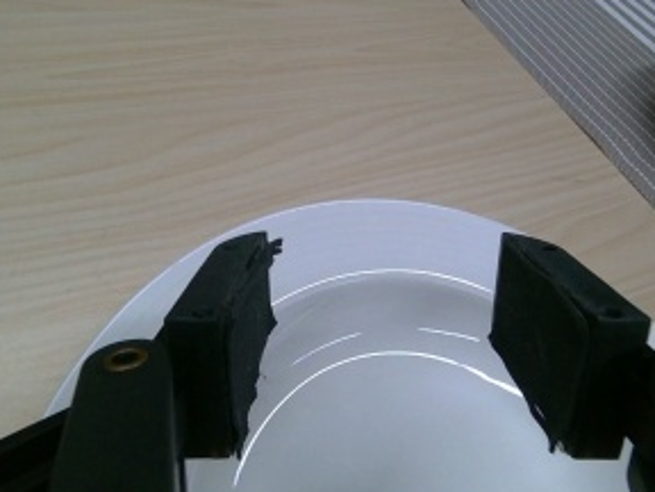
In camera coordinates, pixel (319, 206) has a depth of 179 mm.
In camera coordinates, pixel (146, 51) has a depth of 282 mm.
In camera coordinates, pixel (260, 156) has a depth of 249 mm.
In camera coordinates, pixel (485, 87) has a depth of 326 mm.
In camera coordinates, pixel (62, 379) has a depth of 169 mm.
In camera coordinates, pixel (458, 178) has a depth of 266 mm.
